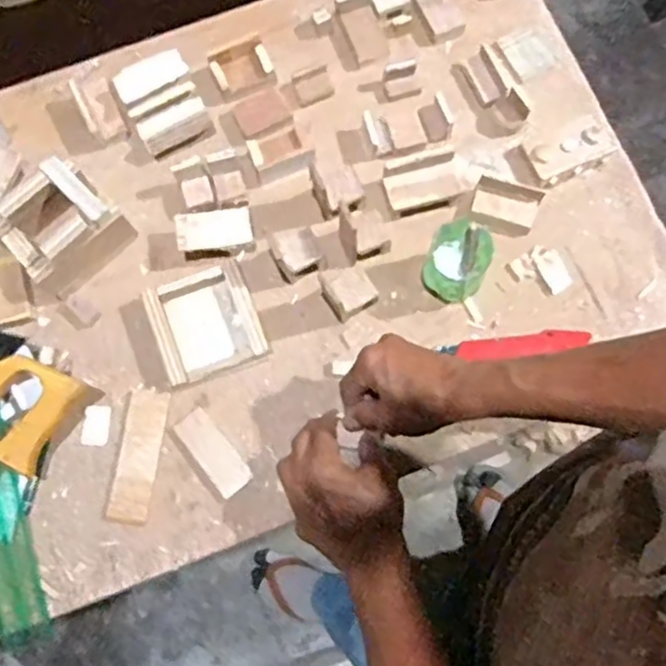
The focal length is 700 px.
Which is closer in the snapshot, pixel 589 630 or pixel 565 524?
pixel 589 630

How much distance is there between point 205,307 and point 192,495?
18.3cm

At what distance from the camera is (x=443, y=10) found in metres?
0.75

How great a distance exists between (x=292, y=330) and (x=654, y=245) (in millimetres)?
377

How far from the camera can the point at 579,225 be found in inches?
27.85

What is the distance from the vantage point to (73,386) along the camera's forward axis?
621 millimetres

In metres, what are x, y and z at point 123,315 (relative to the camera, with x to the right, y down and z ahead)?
(-0.205, -0.017, 0.683)

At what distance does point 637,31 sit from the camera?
1.84 meters

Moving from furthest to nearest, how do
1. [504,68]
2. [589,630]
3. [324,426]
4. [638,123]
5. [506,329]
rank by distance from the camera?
[638,123], [504,68], [506,329], [324,426], [589,630]

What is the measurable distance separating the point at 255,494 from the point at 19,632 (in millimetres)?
234

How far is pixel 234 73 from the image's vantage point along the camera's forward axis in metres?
0.73

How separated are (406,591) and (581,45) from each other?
1.72m

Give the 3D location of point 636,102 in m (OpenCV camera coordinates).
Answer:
(0.772, -0.588, 1.771)

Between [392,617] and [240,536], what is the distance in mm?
203

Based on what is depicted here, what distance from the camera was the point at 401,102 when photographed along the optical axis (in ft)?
2.42

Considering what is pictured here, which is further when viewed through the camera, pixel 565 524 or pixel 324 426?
pixel 324 426

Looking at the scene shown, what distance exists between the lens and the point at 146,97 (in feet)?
2.29

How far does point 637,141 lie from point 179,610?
1.51 meters

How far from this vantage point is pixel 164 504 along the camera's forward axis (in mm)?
632

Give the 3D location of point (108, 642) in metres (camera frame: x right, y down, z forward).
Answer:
(-0.427, 0.589, 1.323)

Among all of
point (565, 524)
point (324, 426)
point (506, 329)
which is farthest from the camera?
point (506, 329)

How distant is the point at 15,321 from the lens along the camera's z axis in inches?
26.07

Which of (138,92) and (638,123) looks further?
(638,123)
